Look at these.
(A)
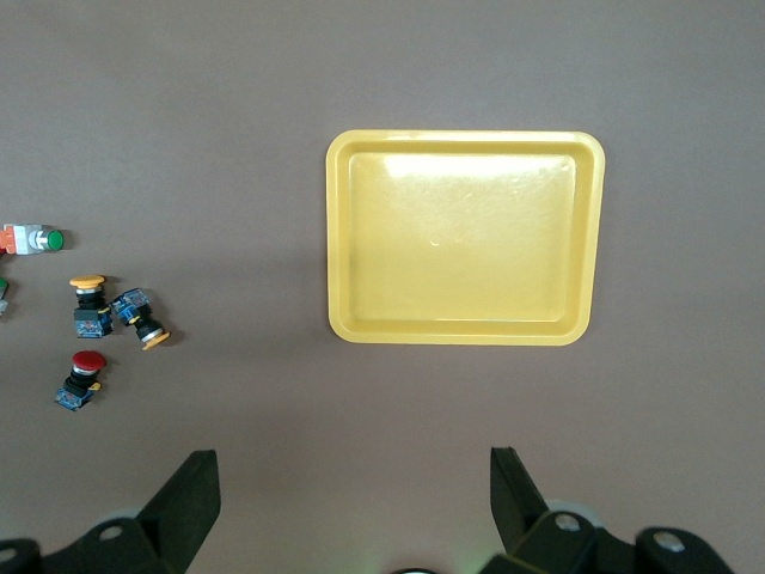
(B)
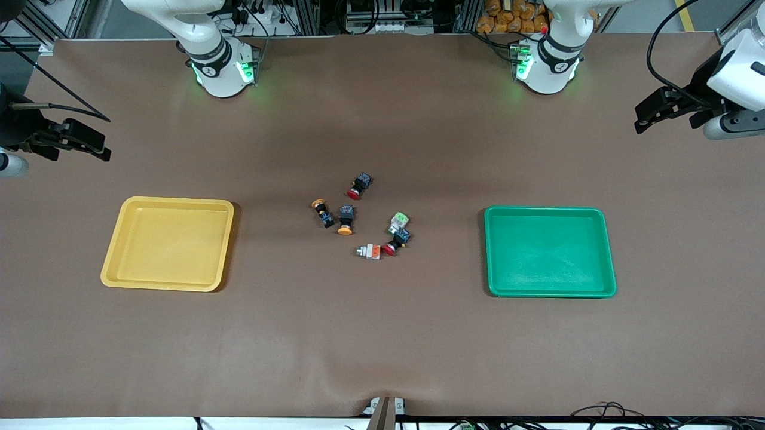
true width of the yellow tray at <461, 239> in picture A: 0.333 m
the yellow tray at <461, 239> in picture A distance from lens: 0.595 m
